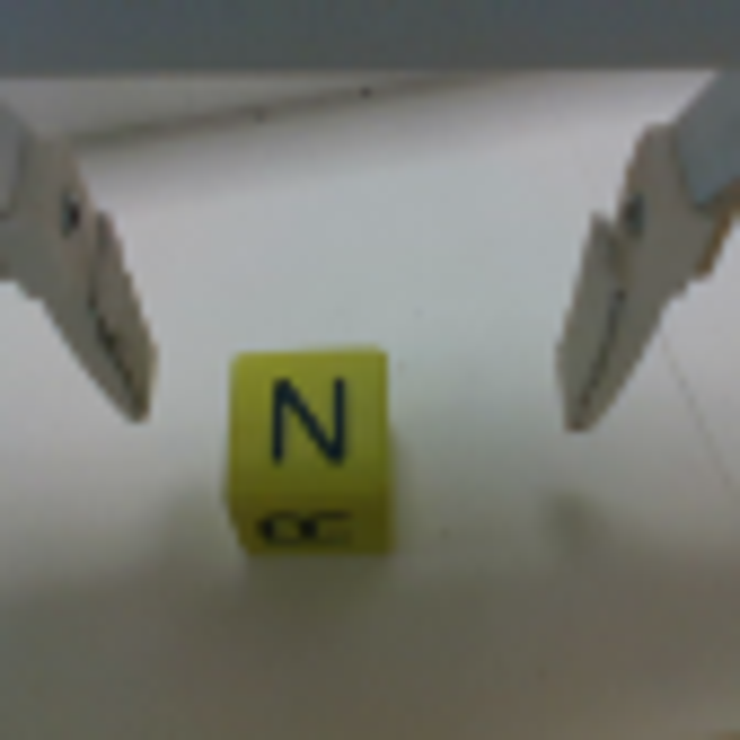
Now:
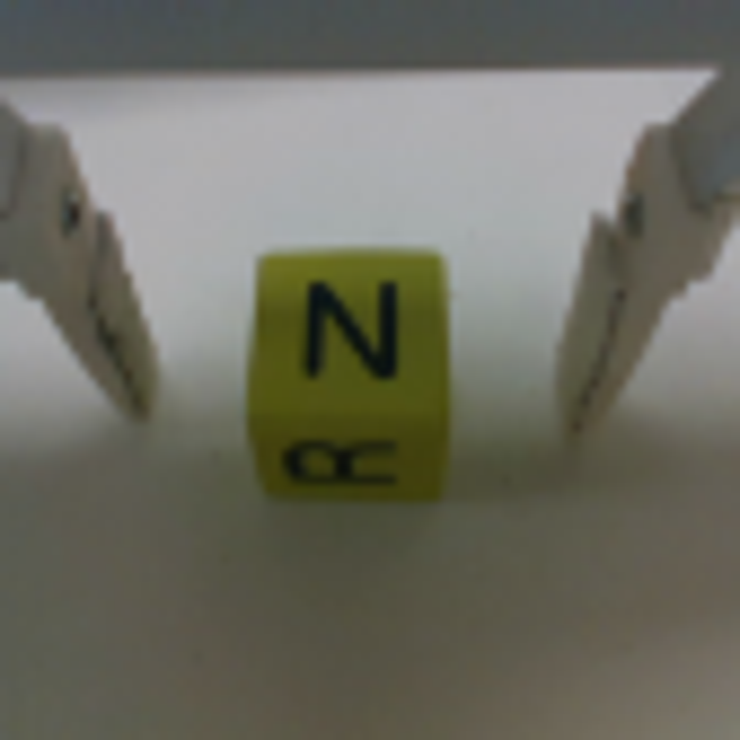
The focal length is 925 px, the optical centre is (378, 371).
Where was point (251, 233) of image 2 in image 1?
[226, 320]
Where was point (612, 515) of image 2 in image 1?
[533, 560]
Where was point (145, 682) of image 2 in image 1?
[149, 717]
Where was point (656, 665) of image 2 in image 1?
[568, 685]
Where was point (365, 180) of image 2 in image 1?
[324, 269]
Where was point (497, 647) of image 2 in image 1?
[439, 676]
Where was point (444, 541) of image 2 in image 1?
[395, 588]
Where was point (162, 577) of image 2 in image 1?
[160, 627]
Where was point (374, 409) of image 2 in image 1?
[329, 488]
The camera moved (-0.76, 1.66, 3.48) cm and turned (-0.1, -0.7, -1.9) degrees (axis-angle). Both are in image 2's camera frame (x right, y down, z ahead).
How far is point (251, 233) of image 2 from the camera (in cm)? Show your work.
In image 1: (226, 320)
Lens distortion: small
Corrected for the turn = (226, 320) rotated by (0.1, 0.7, 1.9) degrees = (239, 314)
Shift in y = 314 - 233 = 81 px
Pixels from centre = 314 - 371 = -57 px
Depth = (focal length · move down - pixels from centre · move ahead) / shift = (925 · 1.66 - (-57) · 3.48) / 81 = (1535.5 - (-198.36)) / 81 = 1733.86 / 81 = 21.4 cm
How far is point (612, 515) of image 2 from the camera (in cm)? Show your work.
In image 1: (533, 560)
Lens distortion: small
Corrected for the turn = (533, 560) rotated by (0.1, 0.7, 1.9) degrees = (538, 564)
Shift in x = 538 - 612 = -74 px
Pixels from centre = 538 - 378 = 160 px
Depth = (focal length · move right - pixels from centre · move ahead) / shift = (925 · (-0.76) - 160 · 3.48) / (-74) = (-703 - 556.8) / (-74) = -1259.8 / (-74) = 17.0 cm
